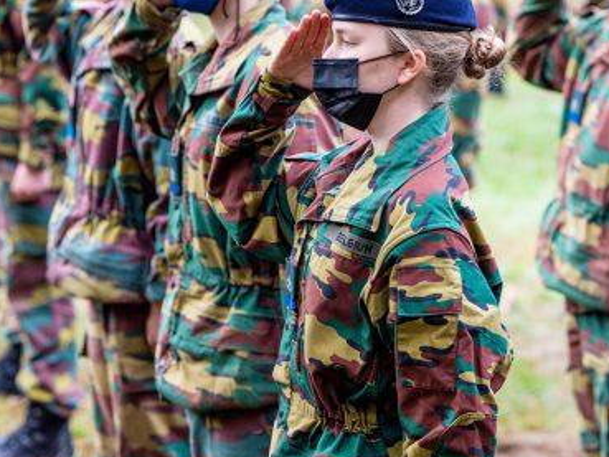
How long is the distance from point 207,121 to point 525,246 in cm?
1253

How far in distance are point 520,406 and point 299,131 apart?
23.5 ft

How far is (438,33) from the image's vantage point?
6.93 metres

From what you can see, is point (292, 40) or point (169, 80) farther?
point (169, 80)

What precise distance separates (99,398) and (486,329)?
13.5 ft

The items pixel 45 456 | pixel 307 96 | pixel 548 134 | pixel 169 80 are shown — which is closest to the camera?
pixel 307 96

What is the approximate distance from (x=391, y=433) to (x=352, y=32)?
0.90m

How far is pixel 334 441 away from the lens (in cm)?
689

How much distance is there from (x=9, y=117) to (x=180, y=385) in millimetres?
5580

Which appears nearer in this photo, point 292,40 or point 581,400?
point 292,40

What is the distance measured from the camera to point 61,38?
11.8 meters

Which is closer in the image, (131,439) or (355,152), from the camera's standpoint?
(355,152)

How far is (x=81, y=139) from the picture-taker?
10.6m

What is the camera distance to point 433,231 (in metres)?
6.54

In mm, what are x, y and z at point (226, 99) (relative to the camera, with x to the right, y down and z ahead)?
(-209, -346, 8421)

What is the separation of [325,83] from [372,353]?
2.08 feet

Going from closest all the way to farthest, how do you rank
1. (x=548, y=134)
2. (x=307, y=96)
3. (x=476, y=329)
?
(x=476, y=329), (x=307, y=96), (x=548, y=134)

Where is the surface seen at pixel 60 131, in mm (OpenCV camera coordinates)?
(-1053, -420, 13495)

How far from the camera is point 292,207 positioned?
7973 mm

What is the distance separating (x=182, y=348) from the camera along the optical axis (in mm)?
8699

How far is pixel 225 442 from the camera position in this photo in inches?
342

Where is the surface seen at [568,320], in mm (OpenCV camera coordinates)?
(932, 326, 11045)

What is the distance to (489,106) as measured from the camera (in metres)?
29.1
